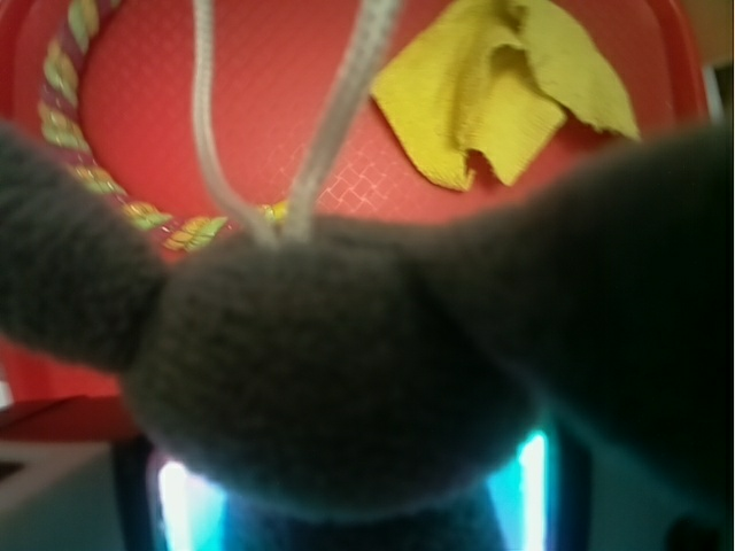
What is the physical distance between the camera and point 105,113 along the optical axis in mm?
183

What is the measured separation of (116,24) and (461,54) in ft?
0.568

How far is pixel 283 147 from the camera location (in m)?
0.192

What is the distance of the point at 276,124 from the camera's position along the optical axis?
190mm

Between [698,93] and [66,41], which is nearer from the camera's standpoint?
[66,41]

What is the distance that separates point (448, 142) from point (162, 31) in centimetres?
15.5

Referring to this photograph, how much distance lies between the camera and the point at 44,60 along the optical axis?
177 millimetres

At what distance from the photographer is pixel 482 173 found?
0.652ft

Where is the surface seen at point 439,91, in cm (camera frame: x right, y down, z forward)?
(4.4, -9.2, 18.0)

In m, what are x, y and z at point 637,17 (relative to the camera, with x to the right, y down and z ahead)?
(0.170, -0.155, 0.198)

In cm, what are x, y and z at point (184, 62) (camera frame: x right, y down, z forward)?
(-8.3, -11.0, 18.3)

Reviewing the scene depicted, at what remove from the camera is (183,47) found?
18.2cm

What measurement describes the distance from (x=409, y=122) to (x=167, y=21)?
0.435 feet

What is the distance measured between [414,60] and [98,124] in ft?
0.530

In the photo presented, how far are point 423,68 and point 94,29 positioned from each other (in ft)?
0.532

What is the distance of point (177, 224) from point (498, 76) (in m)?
0.169

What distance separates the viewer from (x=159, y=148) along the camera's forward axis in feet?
0.616

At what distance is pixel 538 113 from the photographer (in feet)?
0.574

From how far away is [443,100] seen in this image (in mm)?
182
